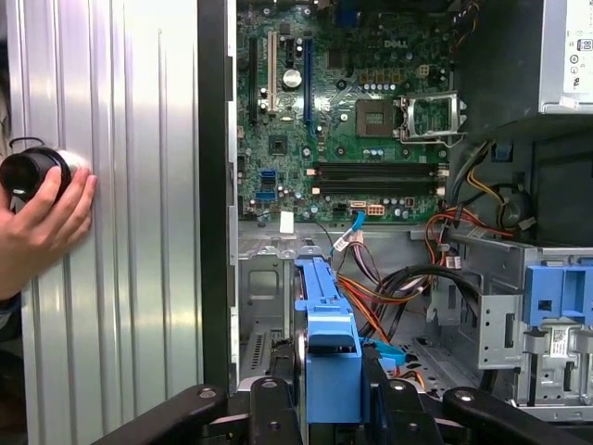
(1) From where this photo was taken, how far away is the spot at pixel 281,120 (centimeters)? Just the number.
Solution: 41
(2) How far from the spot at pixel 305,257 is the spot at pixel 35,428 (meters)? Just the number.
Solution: 0.44
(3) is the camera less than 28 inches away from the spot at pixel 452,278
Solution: yes
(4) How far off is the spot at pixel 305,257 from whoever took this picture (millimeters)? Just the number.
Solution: 265
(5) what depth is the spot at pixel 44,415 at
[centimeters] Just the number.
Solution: 44
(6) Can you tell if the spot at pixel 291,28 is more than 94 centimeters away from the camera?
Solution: no
